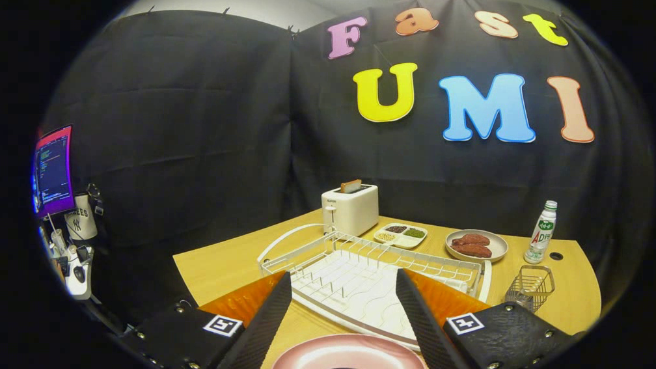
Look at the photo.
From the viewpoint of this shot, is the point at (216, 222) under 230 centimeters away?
yes

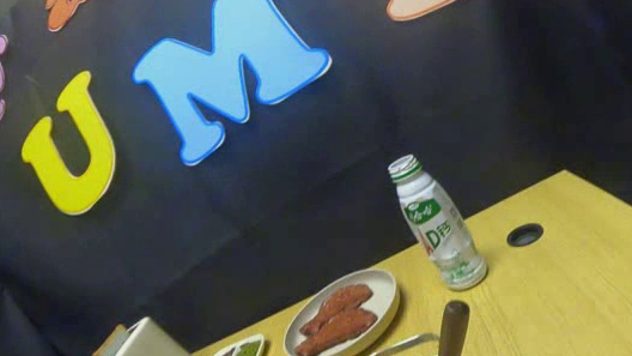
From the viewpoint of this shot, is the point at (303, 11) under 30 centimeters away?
no

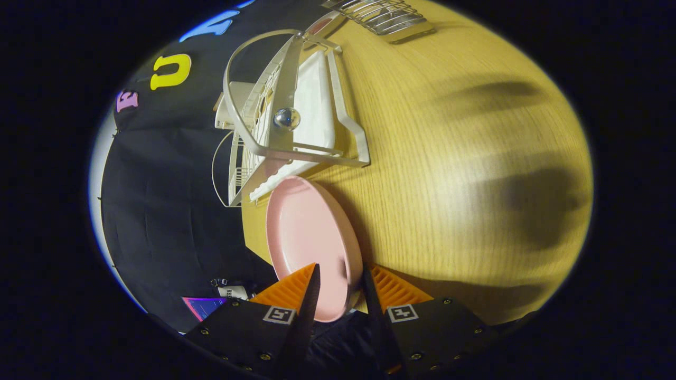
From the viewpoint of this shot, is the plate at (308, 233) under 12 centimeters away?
no

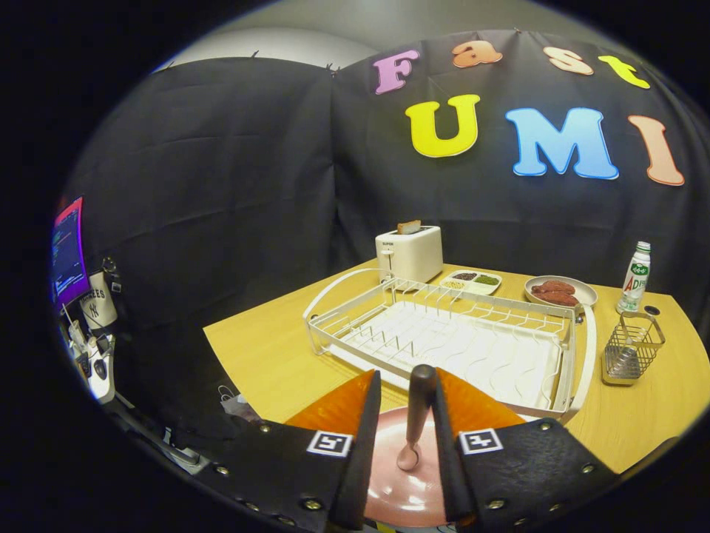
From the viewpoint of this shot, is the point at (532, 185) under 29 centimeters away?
no

